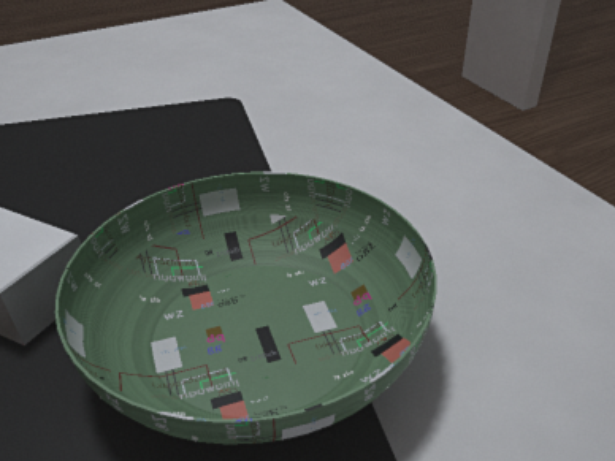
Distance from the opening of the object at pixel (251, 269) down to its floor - 1.5 inches
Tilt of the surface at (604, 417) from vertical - 90°
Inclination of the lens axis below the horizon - 37°
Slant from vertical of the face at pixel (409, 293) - 39°
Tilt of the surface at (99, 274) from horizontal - 64°
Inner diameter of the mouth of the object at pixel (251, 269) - 5.9 inches
